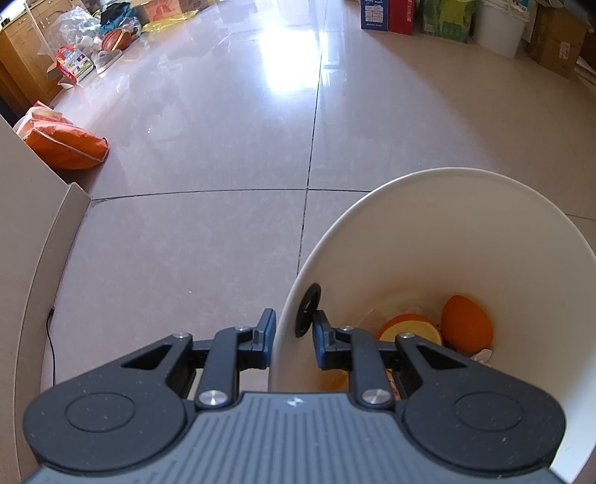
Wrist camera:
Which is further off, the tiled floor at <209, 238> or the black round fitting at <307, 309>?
The tiled floor.
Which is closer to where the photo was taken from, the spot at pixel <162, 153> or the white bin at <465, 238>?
The white bin at <465, 238>.
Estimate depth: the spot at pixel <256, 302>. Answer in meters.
0.427 meters.
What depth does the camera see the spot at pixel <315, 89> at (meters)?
0.619 meters.
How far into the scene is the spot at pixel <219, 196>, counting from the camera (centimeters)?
52.6 centimeters.
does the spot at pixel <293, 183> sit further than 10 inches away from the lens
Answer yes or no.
Yes.
